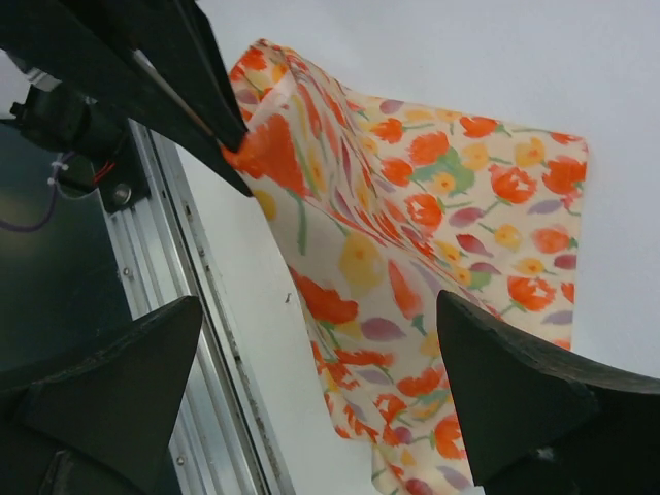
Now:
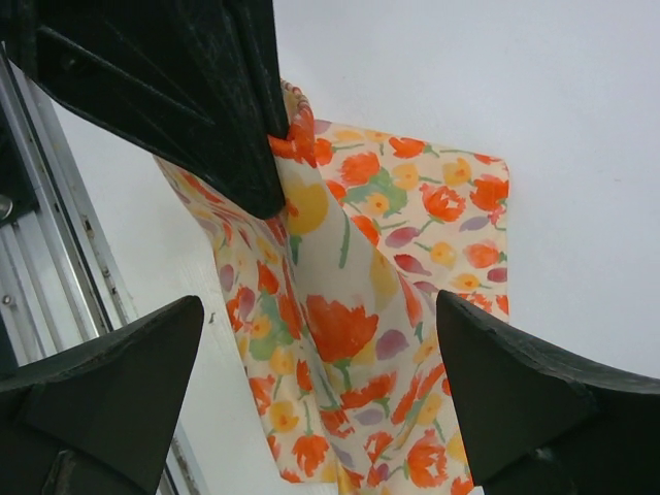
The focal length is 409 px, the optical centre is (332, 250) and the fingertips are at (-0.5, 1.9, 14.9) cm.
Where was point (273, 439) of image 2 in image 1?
[328, 397]
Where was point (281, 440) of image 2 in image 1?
[333, 399]
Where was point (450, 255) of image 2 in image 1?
[514, 238]
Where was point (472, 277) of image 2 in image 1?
[537, 262]
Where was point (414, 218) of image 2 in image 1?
[480, 198]
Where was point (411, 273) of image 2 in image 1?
[473, 253]
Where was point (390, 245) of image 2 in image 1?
[453, 225]
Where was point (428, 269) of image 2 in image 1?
[490, 251]
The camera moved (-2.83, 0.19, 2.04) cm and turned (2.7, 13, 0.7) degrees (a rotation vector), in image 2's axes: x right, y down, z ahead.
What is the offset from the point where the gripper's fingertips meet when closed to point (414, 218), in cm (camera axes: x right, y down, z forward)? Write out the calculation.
Same point in image 1: (480, 198)
Lens distortion: small
Corrected for the turn = (480, 198) rotated by (-2.7, -13, -0.7) degrees = (381, 219)
Parallax in x = 381 − 414 = -33 px
Pixels from centre = 381 − 332 = 49 px
Depth = (focal length × move right − pixels from centre × move ahead) ÷ parallax = (409 × (-2.83) − 49 × 2.04) ÷ (-33) = (-1157.47 − 99.96) ÷ (-33) = -1257.43 ÷ (-33) = 38.1 cm
Right of the camera = (x − centre x) × depth ÷ focal length = (414 − 332) × 38.1 ÷ 409 = 7.6 cm
Down from the camera = (y − centre y) × depth ÷ focal length = (218 − 250) × 38.1 ÷ 409 = -3.0 cm
From the fingertips = (right, down, depth) − fingertips = (7.6, -3.0, 38.1) − (-0.5, 1.9, 14.9) = (8.1, -4.9, 23.2) cm
Between the fingers? no
